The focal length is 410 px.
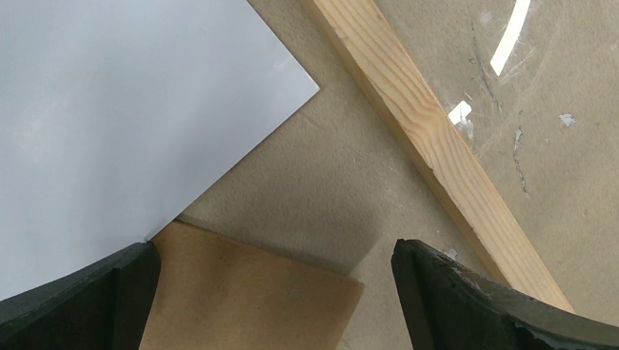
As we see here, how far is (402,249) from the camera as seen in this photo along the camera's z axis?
0.147 m

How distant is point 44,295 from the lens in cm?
9.1

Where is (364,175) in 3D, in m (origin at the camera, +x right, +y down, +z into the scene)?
(0.021, 0.000, 0.160)

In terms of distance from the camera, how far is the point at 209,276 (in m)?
0.156

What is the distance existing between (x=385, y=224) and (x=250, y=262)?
0.183ft

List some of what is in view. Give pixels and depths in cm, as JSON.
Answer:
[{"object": "brown backing board", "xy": [242, 329], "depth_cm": 16.4}]

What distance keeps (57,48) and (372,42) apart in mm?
104

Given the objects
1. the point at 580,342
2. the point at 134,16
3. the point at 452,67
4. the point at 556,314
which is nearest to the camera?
the point at 580,342

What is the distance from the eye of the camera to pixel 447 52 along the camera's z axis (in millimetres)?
152

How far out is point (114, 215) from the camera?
14.7 centimetres

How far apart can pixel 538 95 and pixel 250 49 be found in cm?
11.2

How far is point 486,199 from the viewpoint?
0.503ft

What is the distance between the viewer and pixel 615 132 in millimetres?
171

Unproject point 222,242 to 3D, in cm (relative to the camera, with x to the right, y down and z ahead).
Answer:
(-3.3, 2.5, 15.3)

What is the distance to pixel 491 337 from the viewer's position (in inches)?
3.27

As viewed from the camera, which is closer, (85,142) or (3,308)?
(3,308)

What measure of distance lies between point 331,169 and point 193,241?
0.059 m

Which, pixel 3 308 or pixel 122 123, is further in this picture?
pixel 122 123
